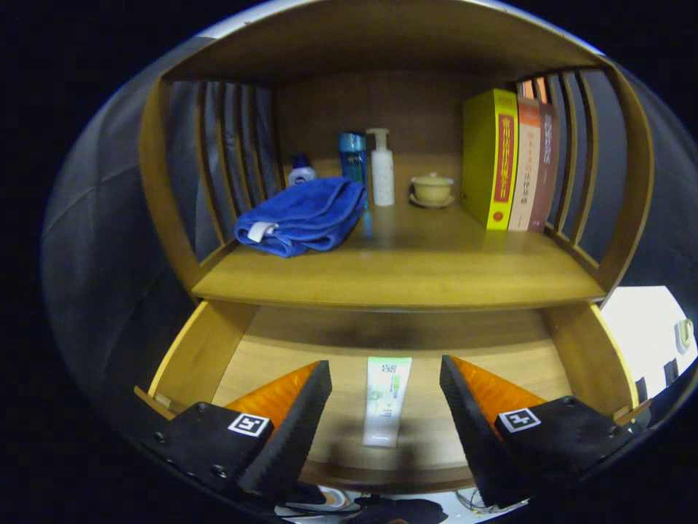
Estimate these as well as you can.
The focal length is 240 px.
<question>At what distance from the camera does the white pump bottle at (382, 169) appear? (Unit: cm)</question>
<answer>44.1 cm</answer>
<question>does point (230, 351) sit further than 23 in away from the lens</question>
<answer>no</answer>
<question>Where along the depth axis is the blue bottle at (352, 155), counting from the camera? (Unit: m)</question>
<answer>0.417 m</answer>
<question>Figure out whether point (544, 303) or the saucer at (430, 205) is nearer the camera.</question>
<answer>point (544, 303)</answer>
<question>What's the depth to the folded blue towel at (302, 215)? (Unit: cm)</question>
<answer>32.2 cm</answer>
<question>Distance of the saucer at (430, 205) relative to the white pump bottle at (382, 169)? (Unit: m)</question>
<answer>0.127 m</answer>
